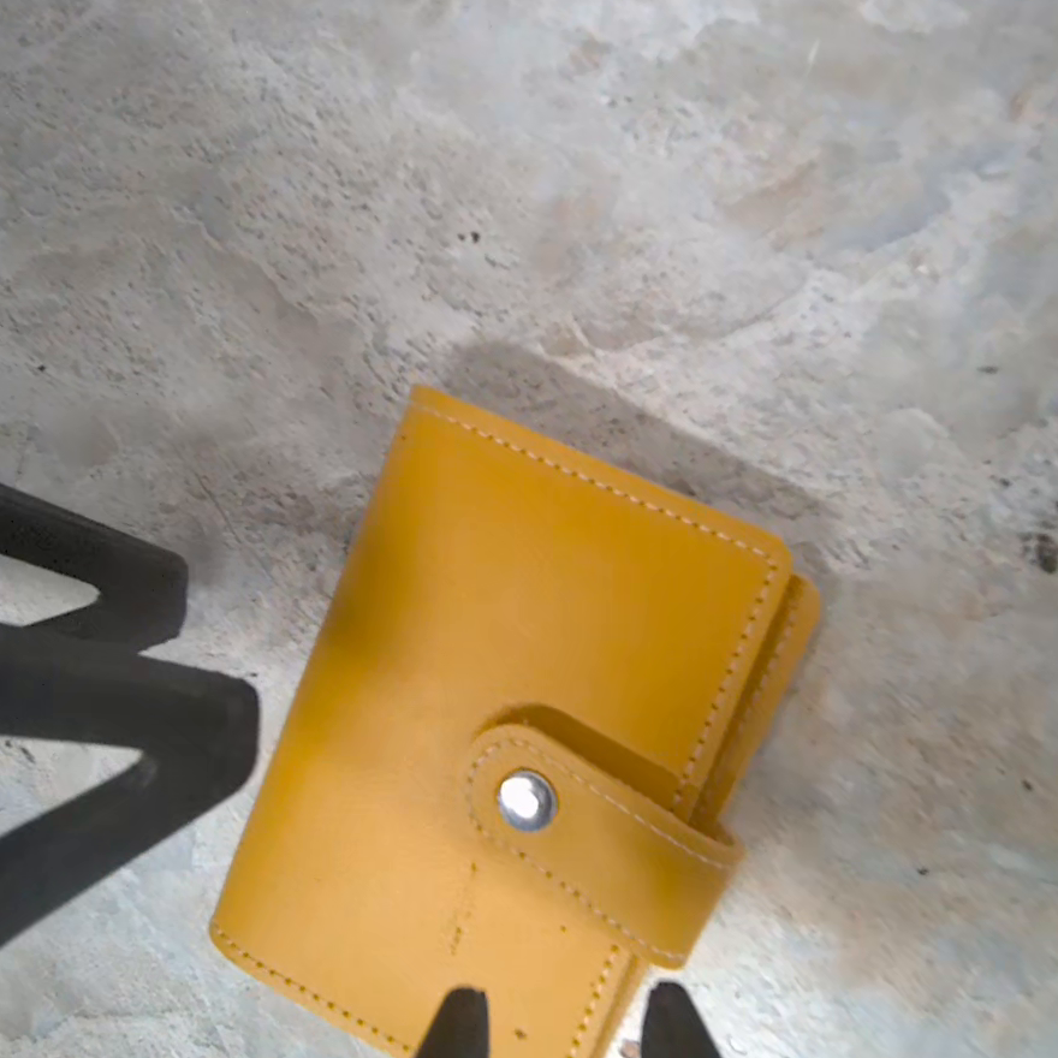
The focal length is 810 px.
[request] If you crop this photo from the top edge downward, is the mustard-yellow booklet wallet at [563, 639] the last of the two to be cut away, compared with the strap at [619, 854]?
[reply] no
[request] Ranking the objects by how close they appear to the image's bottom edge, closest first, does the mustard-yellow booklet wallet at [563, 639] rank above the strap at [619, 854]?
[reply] no
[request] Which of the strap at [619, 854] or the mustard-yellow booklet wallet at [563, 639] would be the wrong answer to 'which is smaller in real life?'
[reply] the mustard-yellow booklet wallet
